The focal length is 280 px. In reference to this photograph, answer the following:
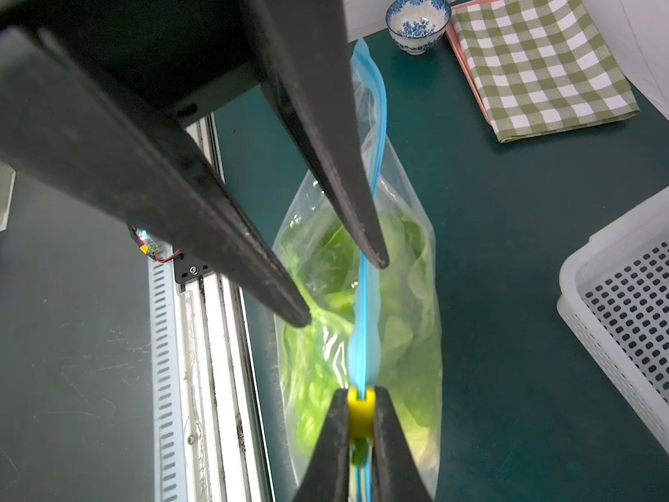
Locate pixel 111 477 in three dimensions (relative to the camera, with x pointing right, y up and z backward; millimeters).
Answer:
(-288, -275, -398)

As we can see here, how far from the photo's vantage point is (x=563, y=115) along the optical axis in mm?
435

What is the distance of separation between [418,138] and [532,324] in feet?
1.075

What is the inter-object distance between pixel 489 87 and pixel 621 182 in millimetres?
252

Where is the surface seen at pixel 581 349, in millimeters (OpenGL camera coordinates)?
(314, -117, -335)

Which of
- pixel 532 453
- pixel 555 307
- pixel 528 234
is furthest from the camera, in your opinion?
pixel 528 234

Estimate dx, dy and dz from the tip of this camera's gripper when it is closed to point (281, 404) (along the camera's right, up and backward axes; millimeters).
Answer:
(-77, -143, -292)

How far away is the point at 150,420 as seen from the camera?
41.4 centimetres

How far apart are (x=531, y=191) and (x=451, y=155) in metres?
0.135

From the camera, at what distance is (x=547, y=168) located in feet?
1.389

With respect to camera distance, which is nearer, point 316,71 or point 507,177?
point 316,71

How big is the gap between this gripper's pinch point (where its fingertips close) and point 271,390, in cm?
33.9

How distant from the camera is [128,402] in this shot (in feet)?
1.409

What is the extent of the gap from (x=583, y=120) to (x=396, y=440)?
22.98 inches

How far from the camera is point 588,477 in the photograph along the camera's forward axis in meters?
0.295

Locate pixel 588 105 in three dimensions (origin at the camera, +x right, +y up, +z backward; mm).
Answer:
(427, 228, -433)

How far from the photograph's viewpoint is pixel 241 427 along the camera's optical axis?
15.31 inches

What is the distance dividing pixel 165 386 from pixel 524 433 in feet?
1.565

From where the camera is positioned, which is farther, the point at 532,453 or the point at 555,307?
the point at 555,307

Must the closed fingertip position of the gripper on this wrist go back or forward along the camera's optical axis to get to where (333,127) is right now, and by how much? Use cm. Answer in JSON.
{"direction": "back", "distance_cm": 3.3}

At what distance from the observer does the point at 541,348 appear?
345 mm

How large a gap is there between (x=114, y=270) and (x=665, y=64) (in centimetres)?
96.2

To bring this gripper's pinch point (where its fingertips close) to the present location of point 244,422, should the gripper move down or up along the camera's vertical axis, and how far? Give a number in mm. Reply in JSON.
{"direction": "down", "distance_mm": 162}

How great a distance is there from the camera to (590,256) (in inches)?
10.84

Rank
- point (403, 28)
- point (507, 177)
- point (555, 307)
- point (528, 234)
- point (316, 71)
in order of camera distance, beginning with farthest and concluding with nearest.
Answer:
point (403, 28)
point (507, 177)
point (528, 234)
point (555, 307)
point (316, 71)

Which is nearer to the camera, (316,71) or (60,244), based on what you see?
(316,71)

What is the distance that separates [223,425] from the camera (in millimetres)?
392
